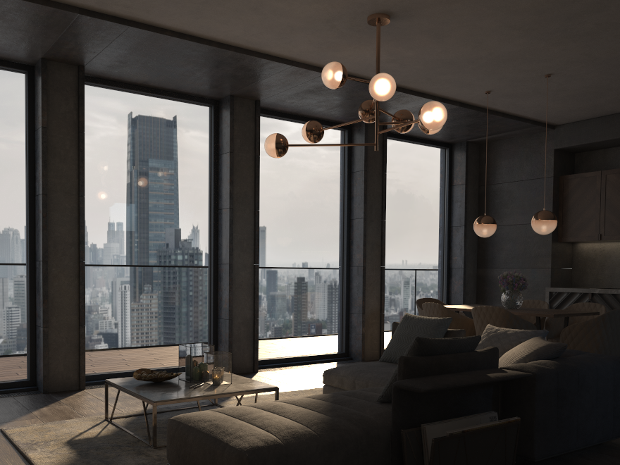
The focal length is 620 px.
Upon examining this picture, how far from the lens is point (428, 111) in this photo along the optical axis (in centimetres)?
422

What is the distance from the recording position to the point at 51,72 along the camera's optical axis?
18.8ft

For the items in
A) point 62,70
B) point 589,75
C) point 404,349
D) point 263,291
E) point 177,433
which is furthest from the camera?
point 263,291

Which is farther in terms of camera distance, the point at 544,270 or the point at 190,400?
the point at 544,270

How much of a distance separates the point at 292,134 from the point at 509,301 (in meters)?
3.20

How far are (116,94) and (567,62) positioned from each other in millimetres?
4305

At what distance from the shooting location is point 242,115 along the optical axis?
6.91 metres

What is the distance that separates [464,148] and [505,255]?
5.35 ft

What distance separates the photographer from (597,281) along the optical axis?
26.9 feet

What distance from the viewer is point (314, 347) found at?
302 inches

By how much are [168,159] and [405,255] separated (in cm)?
364

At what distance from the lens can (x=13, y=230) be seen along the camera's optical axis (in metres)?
5.70

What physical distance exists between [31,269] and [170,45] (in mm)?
2401

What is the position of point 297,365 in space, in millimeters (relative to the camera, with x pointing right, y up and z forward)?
(-148, -1598, 7378)

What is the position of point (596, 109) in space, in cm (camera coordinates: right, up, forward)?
(334, 142, 752)

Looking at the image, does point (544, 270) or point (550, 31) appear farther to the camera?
point (544, 270)

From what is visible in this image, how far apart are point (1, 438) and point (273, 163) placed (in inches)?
173

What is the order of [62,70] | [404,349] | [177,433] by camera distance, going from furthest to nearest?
[62,70], [404,349], [177,433]

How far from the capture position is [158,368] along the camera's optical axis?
21.2 ft

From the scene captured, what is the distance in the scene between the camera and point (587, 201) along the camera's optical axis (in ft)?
26.4

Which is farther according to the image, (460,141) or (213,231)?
(460,141)

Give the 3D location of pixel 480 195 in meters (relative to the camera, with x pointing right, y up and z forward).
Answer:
(2.49, 0.53, 9.21)

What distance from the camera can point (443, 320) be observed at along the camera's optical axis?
4955 millimetres
